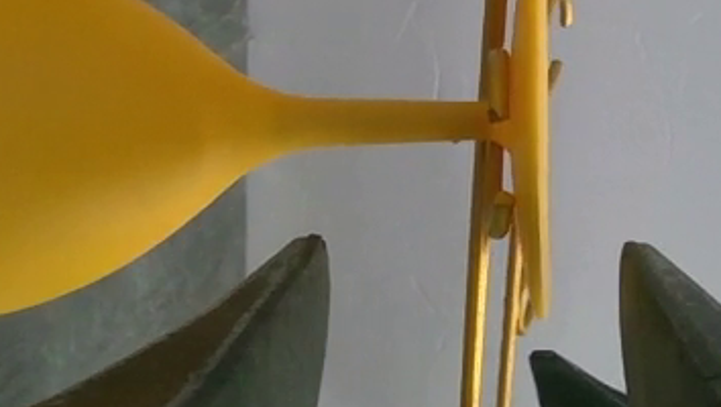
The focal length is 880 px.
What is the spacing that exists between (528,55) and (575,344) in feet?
2.366

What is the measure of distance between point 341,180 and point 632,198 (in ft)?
0.905

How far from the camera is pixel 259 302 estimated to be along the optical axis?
0.374ft

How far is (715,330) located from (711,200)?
69.9 cm

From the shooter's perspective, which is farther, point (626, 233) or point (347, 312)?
point (347, 312)

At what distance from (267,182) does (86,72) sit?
0.696 m

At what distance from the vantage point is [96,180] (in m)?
0.162

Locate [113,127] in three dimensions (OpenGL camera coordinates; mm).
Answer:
(-42, 14, -161)

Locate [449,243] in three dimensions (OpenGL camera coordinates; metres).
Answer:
(0.086, -0.037, -0.838)

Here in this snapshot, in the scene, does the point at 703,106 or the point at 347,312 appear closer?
the point at 703,106

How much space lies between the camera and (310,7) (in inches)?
31.99

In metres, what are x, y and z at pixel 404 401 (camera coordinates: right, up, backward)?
(0.047, -0.199, -0.905)

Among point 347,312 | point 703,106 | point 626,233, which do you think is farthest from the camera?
point 347,312

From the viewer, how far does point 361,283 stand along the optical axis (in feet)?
2.892

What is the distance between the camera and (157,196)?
16.8 cm

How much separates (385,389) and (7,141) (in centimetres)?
78.2

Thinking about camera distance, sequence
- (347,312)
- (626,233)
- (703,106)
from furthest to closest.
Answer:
(347,312) > (626,233) > (703,106)

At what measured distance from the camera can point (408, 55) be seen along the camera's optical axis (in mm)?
796

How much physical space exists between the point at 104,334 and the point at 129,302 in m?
0.033

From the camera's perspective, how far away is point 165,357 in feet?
0.323

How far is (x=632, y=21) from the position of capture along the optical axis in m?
0.722

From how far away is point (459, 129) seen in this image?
0.160 m
